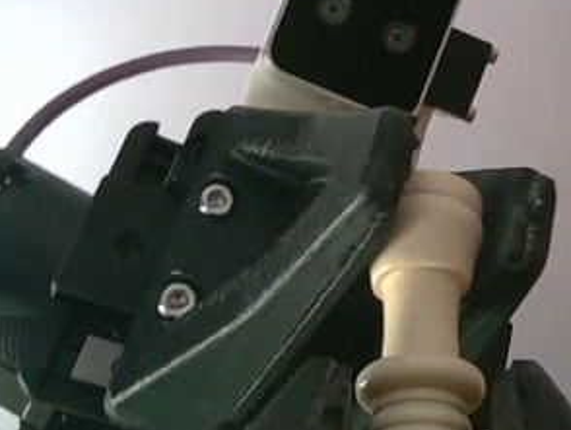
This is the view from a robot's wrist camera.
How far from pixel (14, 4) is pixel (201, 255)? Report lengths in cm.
56.3
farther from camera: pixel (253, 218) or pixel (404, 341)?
pixel (253, 218)
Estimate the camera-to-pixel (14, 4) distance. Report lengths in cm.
64.7
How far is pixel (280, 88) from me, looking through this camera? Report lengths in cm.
19.3
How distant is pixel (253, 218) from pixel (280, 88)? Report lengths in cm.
5.1
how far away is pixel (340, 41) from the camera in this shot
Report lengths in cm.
19.0
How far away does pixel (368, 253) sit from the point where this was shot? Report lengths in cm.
10.3
